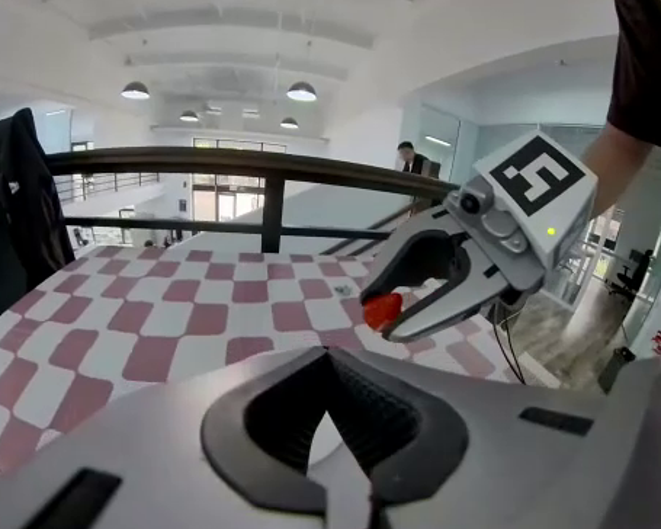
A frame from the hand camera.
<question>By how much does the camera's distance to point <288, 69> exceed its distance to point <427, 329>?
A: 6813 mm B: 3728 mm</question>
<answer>B: 3728 mm</answer>
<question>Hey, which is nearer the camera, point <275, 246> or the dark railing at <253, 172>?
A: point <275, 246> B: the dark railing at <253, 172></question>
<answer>B: the dark railing at <253, 172></answer>
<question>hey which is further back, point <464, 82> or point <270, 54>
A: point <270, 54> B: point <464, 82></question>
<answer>A: point <270, 54></answer>
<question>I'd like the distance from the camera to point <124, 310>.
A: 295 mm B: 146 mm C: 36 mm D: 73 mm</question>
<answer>A: 295 mm</answer>
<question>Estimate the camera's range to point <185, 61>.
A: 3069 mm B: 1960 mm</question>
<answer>A: 3069 mm</answer>
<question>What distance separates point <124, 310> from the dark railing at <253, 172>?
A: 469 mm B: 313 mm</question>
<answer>A: 469 mm</answer>
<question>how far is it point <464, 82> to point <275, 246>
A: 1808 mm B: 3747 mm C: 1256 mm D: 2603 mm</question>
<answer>D: 2603 mm</answer>
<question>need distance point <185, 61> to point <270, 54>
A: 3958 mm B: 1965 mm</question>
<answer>B: 1965 mm</answer>
